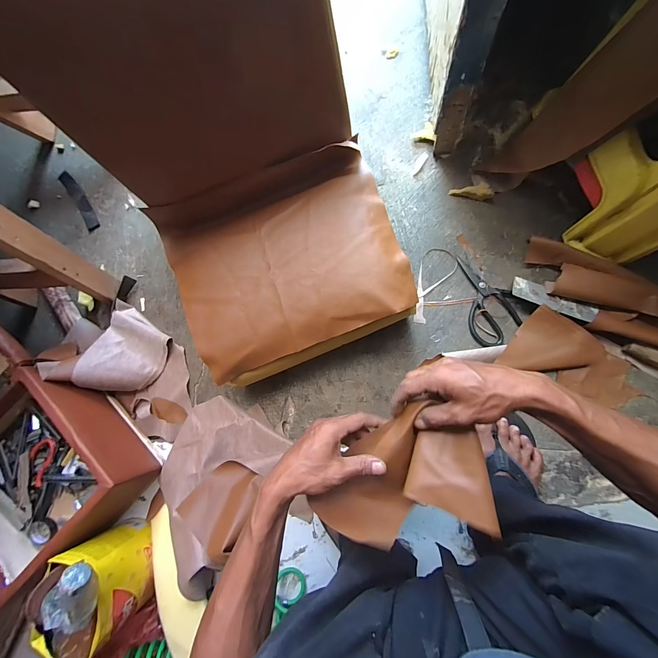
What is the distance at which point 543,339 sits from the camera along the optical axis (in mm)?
555

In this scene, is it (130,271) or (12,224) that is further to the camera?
(130,271)

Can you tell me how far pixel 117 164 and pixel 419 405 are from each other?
0.523 meters

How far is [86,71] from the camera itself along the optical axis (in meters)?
0.359

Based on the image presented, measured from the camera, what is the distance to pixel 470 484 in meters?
0.352

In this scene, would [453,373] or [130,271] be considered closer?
[453,373]

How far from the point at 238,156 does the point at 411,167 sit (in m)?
0.360

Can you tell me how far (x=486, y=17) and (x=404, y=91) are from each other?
292 millimetres

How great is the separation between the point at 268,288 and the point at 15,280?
1.889 ft

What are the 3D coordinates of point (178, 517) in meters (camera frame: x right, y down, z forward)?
(-0.263, 0.329, 0.547)

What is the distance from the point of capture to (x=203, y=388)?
66.1 centimetres

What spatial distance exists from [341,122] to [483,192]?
31.5 cm

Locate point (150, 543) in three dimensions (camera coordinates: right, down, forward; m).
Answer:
(-0.323, 0.389, 0.568)

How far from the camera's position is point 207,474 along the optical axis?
576 mm

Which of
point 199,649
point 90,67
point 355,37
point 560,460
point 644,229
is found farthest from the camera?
point 355,37

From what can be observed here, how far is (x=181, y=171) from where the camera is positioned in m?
0.480

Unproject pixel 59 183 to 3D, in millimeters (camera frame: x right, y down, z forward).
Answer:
(-634, -342, 736)

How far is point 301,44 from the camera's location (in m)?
0.390

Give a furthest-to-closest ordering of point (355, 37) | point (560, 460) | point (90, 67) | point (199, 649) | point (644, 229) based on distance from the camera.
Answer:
point (355, 37) → point (560, 460) → point (644, 229) → point (90, 67) → point (199, 649)

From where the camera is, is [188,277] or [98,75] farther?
[188,277]

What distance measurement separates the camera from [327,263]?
507mm

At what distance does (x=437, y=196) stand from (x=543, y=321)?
0.314m

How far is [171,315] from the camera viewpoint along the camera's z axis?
2.229 feet
